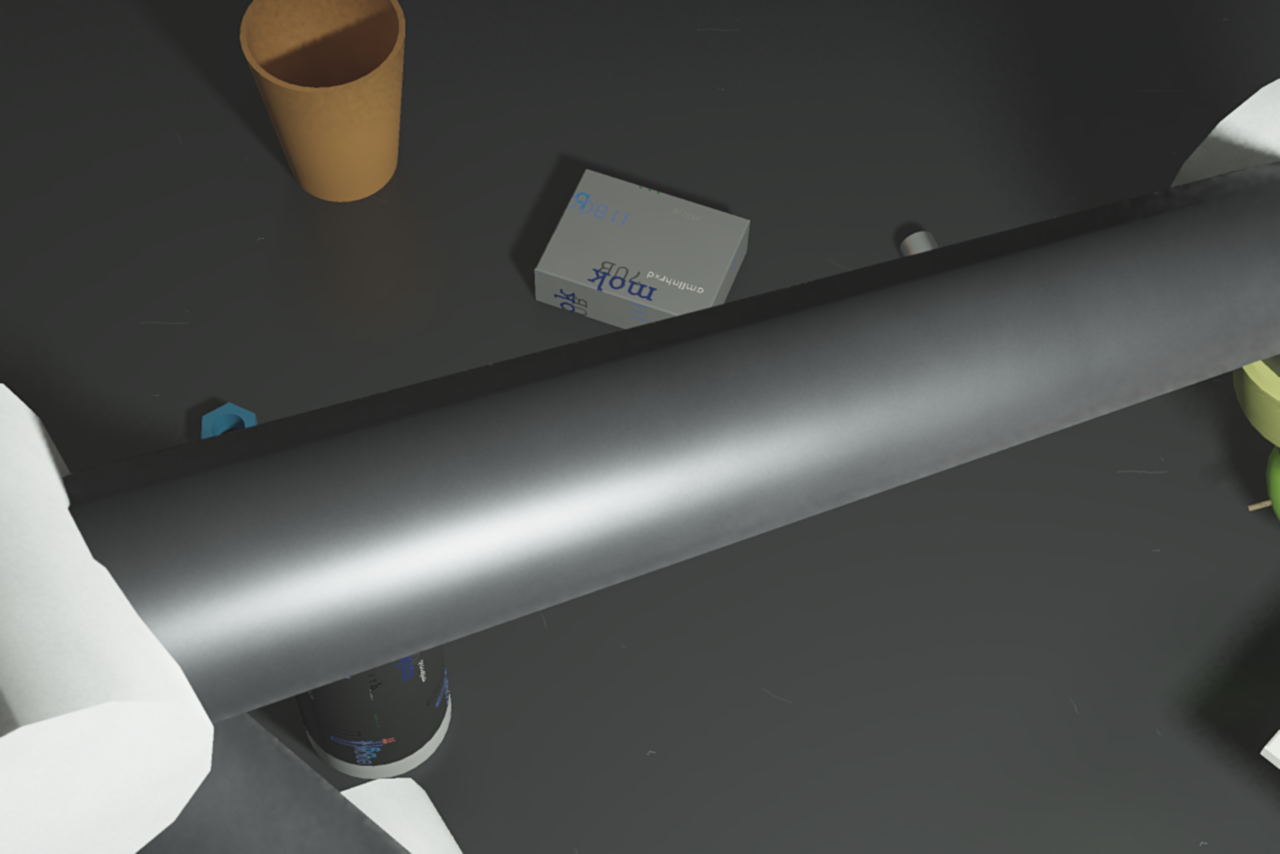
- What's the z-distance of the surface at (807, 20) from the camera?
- About 117.3 cm.
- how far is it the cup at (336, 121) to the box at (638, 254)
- roughly 16.5 cm
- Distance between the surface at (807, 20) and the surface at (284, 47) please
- The distance is about 30.0 cm.
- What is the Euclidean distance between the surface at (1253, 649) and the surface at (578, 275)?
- Roughly 37.4 cm.
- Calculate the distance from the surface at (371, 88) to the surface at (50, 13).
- I get 25.7 cm.
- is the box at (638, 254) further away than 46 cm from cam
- Yes.
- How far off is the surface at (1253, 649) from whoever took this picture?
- Roughly 97.1 cm from the viewpoint.
